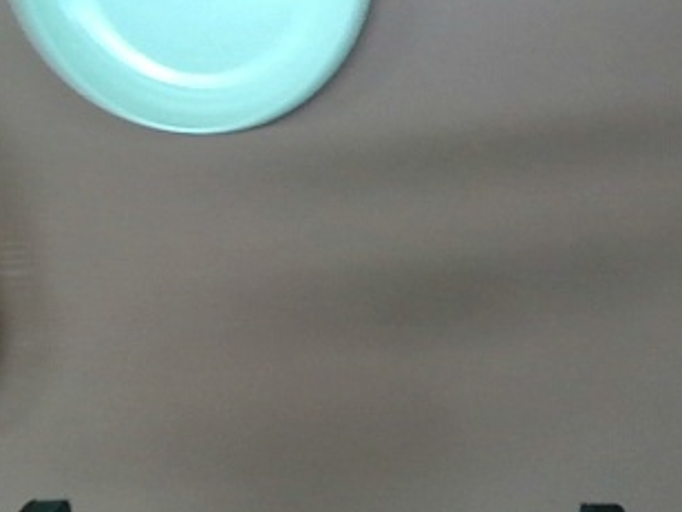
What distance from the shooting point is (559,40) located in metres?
0.470

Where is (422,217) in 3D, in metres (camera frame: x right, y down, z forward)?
(0.049, -0.024, 0.513)

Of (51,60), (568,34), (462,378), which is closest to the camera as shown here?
(568,34)

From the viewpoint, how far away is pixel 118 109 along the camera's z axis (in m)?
0.488

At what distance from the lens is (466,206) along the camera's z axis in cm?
50.8

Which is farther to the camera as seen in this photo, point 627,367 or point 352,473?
point 352,473

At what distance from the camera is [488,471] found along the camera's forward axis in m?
0.565

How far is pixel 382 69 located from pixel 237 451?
0.271m

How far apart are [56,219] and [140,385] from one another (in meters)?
0.121

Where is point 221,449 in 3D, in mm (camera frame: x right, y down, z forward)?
(-78, 127, 581)

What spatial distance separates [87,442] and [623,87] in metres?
0.414

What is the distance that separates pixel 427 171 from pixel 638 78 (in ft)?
0.433

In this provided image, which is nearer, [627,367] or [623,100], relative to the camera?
[623,100]

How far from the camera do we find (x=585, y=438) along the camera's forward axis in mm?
550

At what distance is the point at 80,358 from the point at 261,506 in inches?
6.15

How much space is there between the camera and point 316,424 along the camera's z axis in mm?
567

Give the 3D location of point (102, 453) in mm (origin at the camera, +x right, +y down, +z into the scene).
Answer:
(-160, 132, 593)

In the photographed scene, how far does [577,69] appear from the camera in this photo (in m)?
0.474

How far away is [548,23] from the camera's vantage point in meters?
0.468

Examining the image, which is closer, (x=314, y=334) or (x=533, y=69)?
(x=533, y=69)

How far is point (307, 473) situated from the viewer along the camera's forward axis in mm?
580

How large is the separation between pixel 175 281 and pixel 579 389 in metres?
0.263

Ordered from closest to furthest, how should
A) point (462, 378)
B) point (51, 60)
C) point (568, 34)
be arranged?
1. point (568, 34)
2. point (51, 60)
3. point (462, 378)
